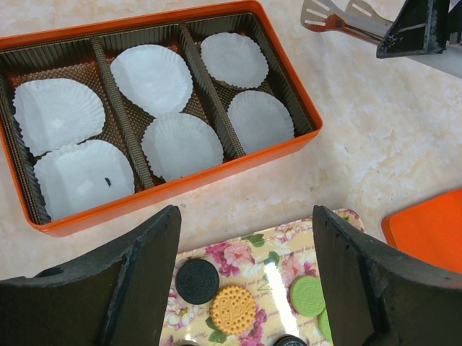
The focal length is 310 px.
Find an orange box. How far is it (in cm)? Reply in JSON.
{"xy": [73, 50], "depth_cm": 35.2}
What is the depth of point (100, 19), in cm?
40.6
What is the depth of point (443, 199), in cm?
45.7
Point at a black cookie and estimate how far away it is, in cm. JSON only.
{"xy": [196, 280], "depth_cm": 32.6}
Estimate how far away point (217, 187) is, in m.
0.38
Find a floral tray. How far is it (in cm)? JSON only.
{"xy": [260, 259], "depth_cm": 36.1}
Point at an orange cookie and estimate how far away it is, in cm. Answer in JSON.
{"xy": [232, 308], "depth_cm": 32.7}
